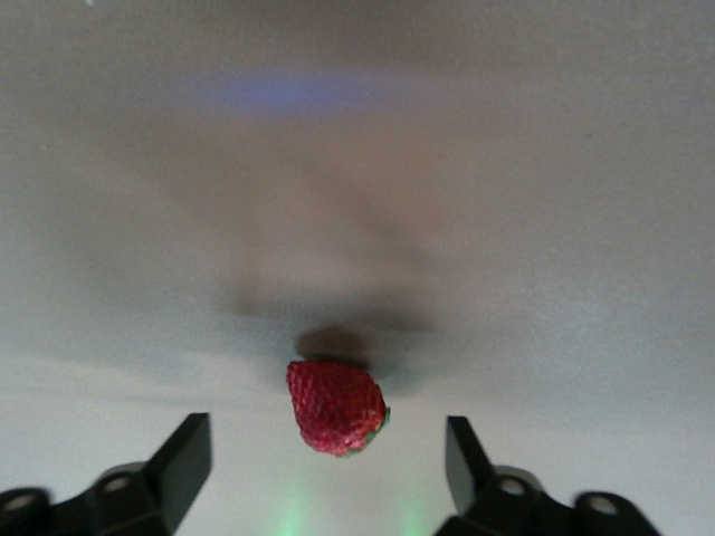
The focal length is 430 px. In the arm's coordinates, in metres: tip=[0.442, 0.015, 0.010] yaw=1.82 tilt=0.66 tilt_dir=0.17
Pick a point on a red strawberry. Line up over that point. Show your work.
Red strawberry: pixel (339, 404)
Spot straight below the gripper: (331, 427)
Gap right in the image ≈ 0.004 m
Gap up in the image ≈ 0.021 m
Image right, in the arm's axes = (cos(yaw), sin(yaw)) = (cos(1.82), sin(1.82)) = (-0.247, 0.969)
Image up, in the arm's axes = (-sin(yaw), cos(yaw)) = (-0.969, -0.247)
Move = gap right * image right + gap up * image up = 0.004 * (-0.247, 0.969) + 0.021 * (-0.969, -0.247) = (-0.021, -0.001) m
New position = tip + move = (0.442, 0.015) + (-0.021, -0.001) = (0.421, 0.014) m
Length of the move = sqrt((-0.021)^2 + (-0.001)^2) = 0.021 m
Lined up before moving (within 0.02 m)? 0.021 >= 0.02, so no
